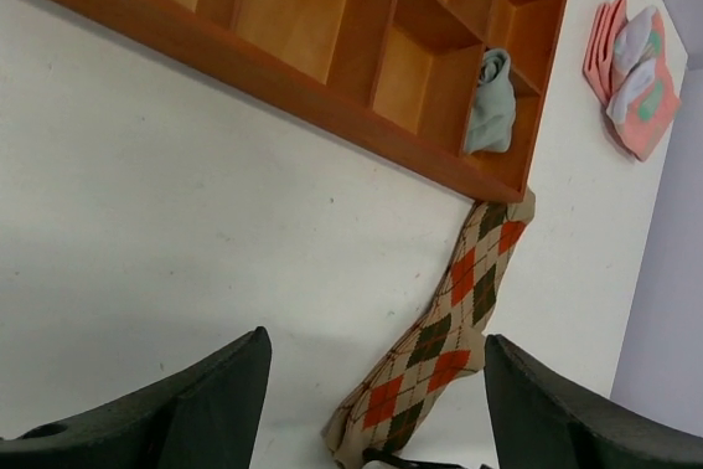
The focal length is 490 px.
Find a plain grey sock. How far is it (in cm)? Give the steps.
Location: (490, 86)
Edge pixels: (486, 150), (504, 50)
Size in pixels = sqrt((504 - 486)^2 + (150 - 50)^2) = 102 px
Physical size: about 7.1 cm
Depth = focal length * physical size / size in pixels = 490 * 7.1 / 102 = 34.1 cm
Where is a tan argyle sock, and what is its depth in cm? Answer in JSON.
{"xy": [449, 335], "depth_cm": 40.5}
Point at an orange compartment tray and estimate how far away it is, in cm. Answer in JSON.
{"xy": [310, 91], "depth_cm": 24.4}
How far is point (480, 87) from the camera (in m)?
0.329
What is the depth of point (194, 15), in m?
0.200
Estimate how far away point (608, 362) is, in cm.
71.6
